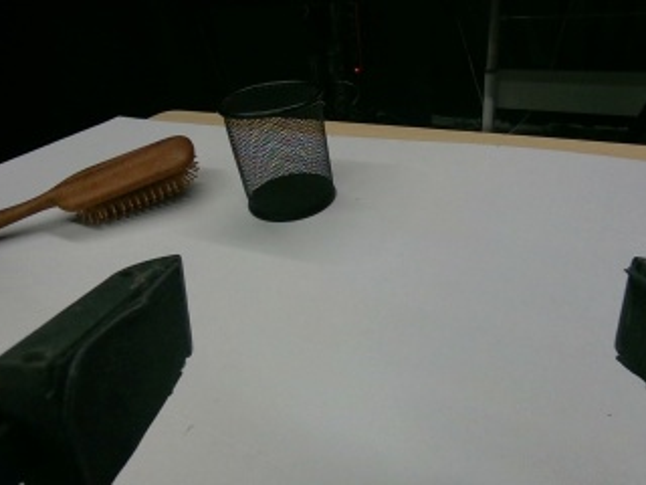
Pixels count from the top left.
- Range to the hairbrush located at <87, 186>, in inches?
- roughly 16 in
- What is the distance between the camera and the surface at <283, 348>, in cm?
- roughly 27 cm
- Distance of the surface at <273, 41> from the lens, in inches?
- roughly 65 in
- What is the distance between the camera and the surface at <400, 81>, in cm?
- roughly 203 cm
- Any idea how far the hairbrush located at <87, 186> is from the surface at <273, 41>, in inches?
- roughly 56 in
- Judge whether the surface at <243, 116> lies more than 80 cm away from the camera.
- no
